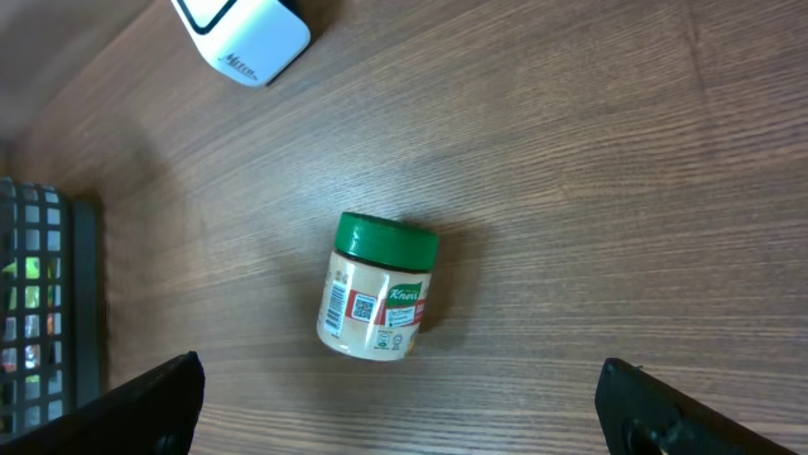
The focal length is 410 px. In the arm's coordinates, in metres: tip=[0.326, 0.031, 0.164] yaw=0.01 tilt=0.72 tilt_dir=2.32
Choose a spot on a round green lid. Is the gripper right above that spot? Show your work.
Round green lid: pixel (385, 242)
Spot straight below the gripper: (551, 306)
Offset right in the image: about -0.081 m
Offset up in the image: about 0.037 m
Image right, in the arm's axes = (cos(yaw), sin(yaw)) = (cos(0.01), sin(0.01)) = (1.000, 0.010)
Image up, in the arm's axes = (-sin(yaw), cos(yaw)) = (-0.010, 1.000)
Move = offset right * image right + offset up * image up = -0.081 * (1.000, 0.010) + 0.037 * (-0.010, 1.000) = (-0.081, 0.036) m
Goal = tip + move = (0.326, 0.031) + (-0.081, 0.036) = (0.245, 0.067) m
Distance to move = sqrt((-0.081)^2 + 0.036^2) = 0.089 m
Lined up (within 0.02 m)? 0.089 >= 0.02, so no
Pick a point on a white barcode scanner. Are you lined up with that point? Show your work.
White barcode scanner: pixel (250, 36)
Spot straight below the gripper: (551, 306)
Offset right in the image: about -0.229 m
Offset up in the image: about 0.213 m
Image right, in the arm's axes = (cos(yaw), sin(yaw)) = (cos(0.01), sin(0.01)) = (1.000, 0.010)
Image up, in the arm's axes = (-sin(yaw), cos(yaw)) = (-0.010, 1.000)
Move = offset right * image right + offset up * image up = -0.229 * (1.000, 0.010) + 0.213 * (-0.010, 1.000) = (-0.231, 0.211) m
Goal = tip + move = (0.326, 0.031) + (-0.231, 0.211) = (0.095, 0.242) m
Distance to move = sqrt((-0.231)^2 + 0.211^2) = 0.313 m
Lined up (within 0.02 m)? 0.313 >= 0.02, so no
